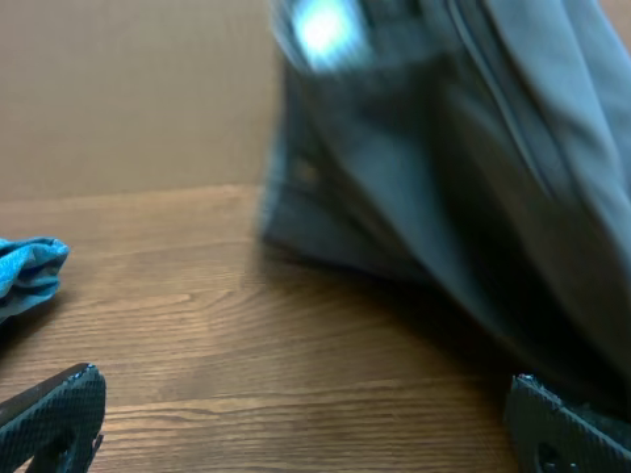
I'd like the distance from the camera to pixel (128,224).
52.4 centimetres

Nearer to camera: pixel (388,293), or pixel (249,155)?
Pixel (388,293)

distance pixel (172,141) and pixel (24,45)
20.2 centimetres

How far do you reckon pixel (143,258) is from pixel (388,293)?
26.2 centimetres

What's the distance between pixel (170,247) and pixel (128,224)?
9.1 centimetres

